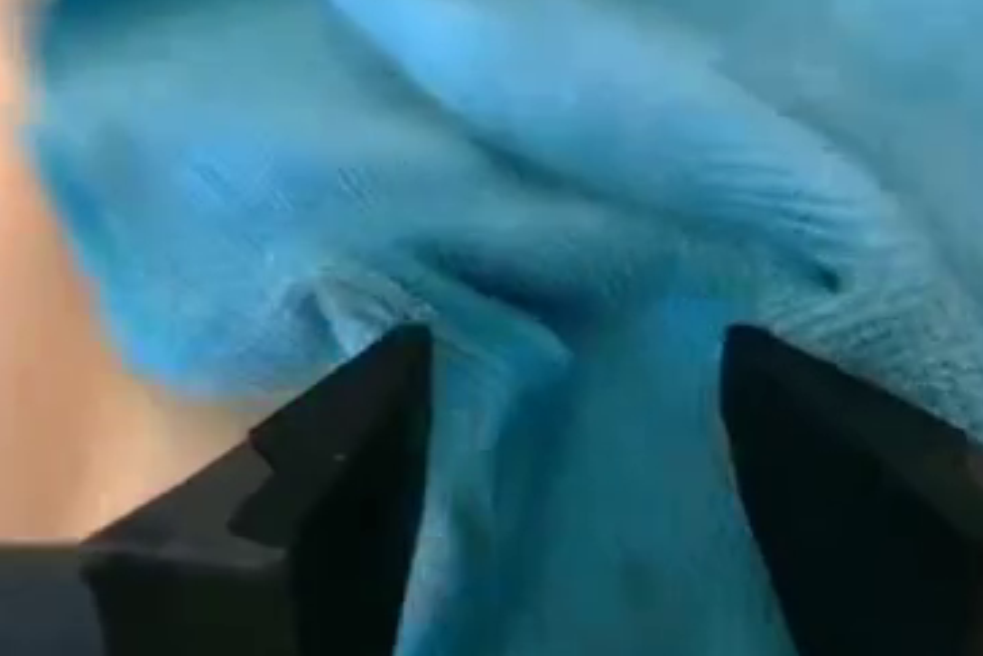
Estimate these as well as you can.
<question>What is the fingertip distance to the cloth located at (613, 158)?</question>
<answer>1.5 inches</answer>
